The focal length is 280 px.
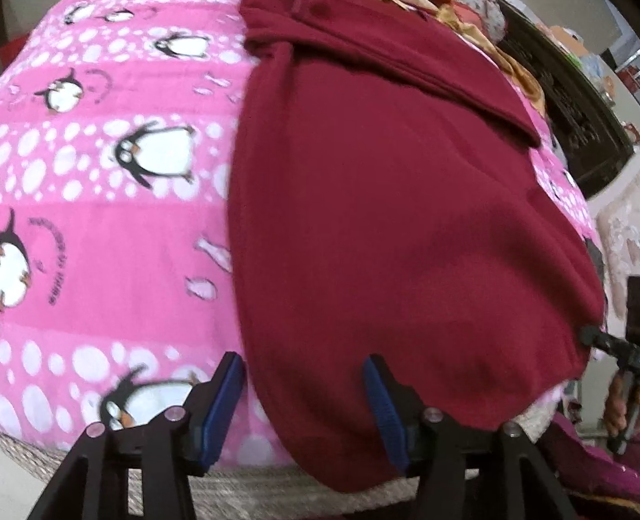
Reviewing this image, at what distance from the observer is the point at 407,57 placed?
239mm

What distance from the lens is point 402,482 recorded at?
12.4 centimetres

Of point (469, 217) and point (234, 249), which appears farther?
point (469, 217)

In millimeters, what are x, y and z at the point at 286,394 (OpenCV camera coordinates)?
(-14, 58, 110)

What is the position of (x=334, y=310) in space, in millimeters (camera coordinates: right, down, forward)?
(7, 24, 130)

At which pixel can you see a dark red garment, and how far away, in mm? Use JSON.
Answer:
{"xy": [395, 212], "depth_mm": 159}

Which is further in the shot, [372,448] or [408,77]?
[408,77]

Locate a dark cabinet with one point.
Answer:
(578, 112)

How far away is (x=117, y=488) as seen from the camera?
0.042 meters

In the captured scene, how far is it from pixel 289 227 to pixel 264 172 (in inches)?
1.31

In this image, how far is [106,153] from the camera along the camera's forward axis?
122mm

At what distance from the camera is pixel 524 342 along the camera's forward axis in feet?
0.513

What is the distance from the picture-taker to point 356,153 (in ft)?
0.557

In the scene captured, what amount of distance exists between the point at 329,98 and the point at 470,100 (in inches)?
7.31

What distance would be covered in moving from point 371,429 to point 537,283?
18.1 centimetres

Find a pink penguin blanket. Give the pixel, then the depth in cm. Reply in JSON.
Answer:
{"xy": [84, 230], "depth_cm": 10.6}

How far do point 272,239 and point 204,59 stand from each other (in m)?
0.178

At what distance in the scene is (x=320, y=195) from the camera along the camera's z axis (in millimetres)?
152

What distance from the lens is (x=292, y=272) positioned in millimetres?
129

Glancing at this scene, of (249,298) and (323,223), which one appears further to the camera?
(323,223)
